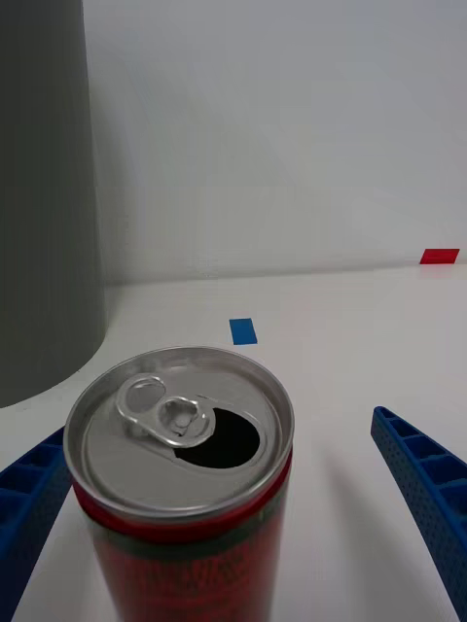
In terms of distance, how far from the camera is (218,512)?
0.229 feet

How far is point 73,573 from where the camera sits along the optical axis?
0.151 m

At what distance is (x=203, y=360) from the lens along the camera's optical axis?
10.6 cm

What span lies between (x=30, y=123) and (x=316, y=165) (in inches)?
10.20

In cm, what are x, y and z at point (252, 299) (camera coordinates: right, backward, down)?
(2.1, -35.8, -1.3)

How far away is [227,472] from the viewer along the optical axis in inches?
3.00

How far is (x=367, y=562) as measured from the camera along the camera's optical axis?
15.5 cm

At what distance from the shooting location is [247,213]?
0.376 metres

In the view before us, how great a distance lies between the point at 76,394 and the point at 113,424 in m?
0.175

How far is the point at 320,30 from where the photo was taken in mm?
308

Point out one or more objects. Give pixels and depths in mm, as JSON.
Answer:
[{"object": "can", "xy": [185, 476], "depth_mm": 75}]

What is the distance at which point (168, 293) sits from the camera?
1.218 feet

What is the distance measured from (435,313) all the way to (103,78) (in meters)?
0.342

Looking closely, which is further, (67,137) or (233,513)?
(67,137)

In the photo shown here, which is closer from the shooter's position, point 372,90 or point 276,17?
point 276,17

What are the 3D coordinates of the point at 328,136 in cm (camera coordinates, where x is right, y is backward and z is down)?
(9.1, -35.1, -16.4)

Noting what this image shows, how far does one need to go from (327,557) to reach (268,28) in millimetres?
361

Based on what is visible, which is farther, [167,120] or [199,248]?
[199,248]
